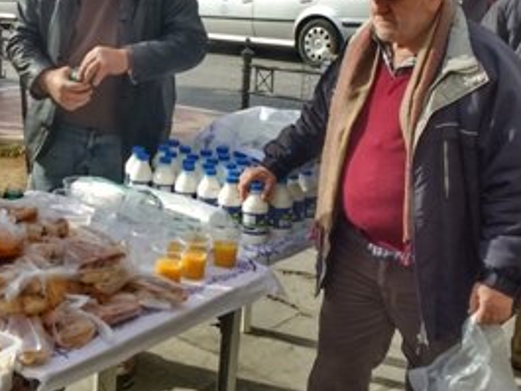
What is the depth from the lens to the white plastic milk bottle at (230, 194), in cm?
343.6
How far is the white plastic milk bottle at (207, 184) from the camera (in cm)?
352.5
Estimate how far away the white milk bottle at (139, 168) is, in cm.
365.2
